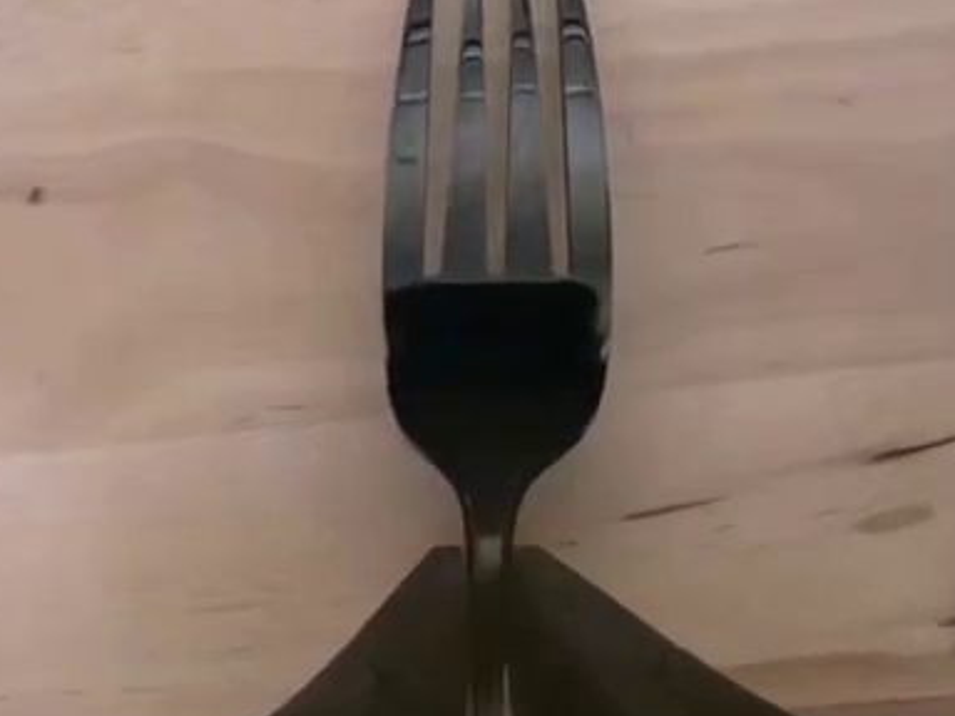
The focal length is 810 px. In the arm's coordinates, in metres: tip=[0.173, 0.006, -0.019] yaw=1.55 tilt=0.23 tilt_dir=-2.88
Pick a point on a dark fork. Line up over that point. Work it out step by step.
Dark fork: at (488, 361)
Spot straight below the gripper: (494, 578)
Error right in the image ≈ -0.002 m
Error up in the image ≈ 0.029 m
Image right, in the arm's axes = (cos(yaw), sin(yaw)) = (cos(1.55), sin(1.55)) = (0.021, 1.000)
Image up, in the arm's axes = (-sin(yaw), cos(yaw)) = (-1.000, 0.021)
Move = error right · image right + error up · image up = -0.002 · (0.021, 1.000) + 0.029 · (-1.000, 0.021) = (-0.029, -0.001) m
Target = tip + move = (0.173, 0.006) + (-0.029, -0.001) = (0.144, 0.005) m
Distance to move = √((-0.029)² + (-0.001)²) = 0.029 m
Lined up already (within 0.02 m)? 0.029 ≥ 0.02, so no
